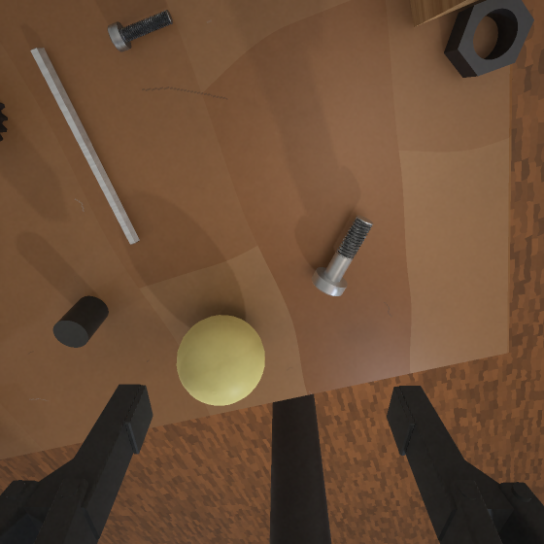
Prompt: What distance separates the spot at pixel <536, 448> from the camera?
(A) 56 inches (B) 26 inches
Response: A

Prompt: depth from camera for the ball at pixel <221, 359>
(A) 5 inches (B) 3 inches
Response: A

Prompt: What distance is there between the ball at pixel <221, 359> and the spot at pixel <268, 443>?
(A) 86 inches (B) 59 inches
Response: B

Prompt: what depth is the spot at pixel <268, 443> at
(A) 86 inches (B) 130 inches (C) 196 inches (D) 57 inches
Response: D

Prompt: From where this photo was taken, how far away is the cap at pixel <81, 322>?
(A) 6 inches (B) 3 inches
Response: A

